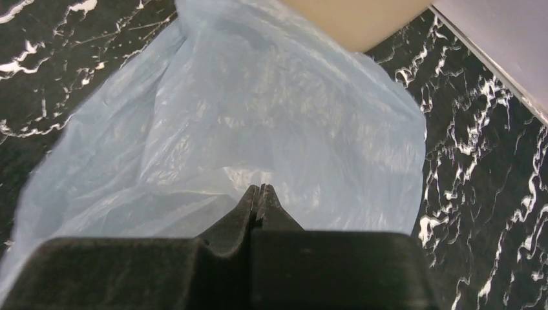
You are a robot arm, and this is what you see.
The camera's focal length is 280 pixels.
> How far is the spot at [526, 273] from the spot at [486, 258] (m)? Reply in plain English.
Approximately 0.078 metres.
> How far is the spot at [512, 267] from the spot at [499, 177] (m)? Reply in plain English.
Approximately 0.132 metres.
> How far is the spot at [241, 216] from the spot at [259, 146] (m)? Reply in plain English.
Approximately 0.214 metres.
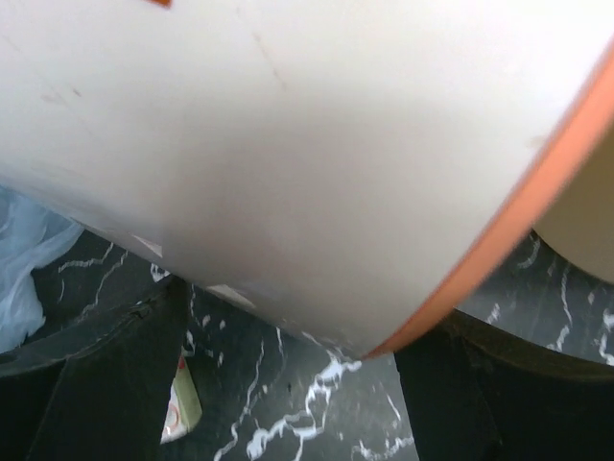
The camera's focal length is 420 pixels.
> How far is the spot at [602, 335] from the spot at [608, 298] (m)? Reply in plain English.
Approximately 0.026 metres.
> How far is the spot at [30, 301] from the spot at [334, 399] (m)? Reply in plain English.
Approximately 0.207 metres.
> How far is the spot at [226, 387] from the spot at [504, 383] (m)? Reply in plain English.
Approximately 0.248 metres.
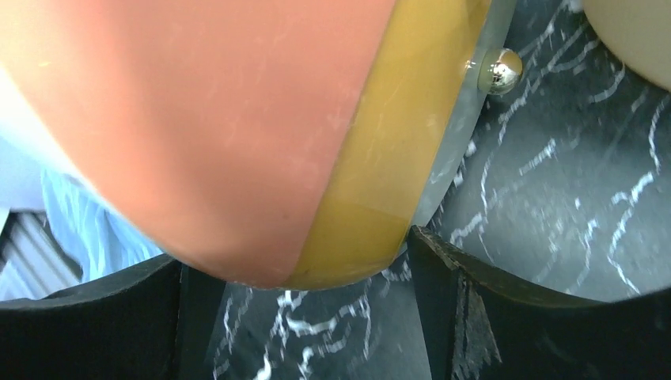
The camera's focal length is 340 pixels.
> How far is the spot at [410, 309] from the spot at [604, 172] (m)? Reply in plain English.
Approximately 0.143 metres.
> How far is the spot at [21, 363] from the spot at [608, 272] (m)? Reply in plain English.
Approximately 0.242 metres.
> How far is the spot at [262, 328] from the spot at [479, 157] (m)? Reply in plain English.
Approximately 0.213 metres.
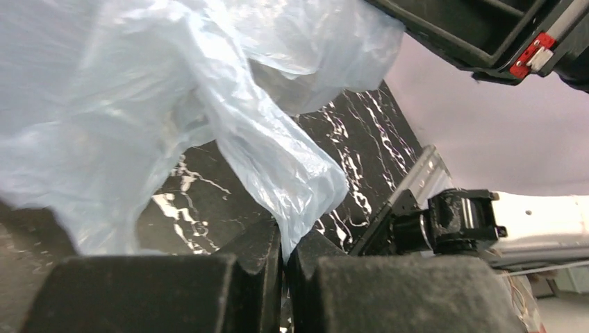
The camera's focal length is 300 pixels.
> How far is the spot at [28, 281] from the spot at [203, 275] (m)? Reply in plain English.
Approximately 0.253 metres.
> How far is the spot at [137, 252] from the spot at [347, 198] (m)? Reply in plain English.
Approximately 0.290 metres.
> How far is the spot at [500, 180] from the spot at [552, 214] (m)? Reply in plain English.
Approximately 0.314 metres.
